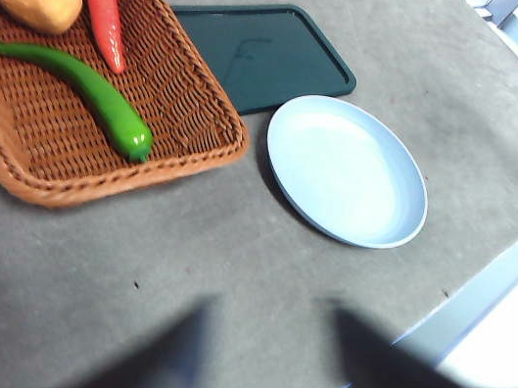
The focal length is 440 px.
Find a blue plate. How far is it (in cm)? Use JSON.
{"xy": [346, 172], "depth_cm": 50.2}
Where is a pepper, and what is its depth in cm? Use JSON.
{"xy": [82, 85], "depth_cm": 37.4}
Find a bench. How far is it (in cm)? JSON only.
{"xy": [195, 266], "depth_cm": 36.8}
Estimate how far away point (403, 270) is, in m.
0.46
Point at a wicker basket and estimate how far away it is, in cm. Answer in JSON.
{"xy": [9, 148], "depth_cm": 29.6}
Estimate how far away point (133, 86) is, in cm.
42.5
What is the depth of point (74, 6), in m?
0.39
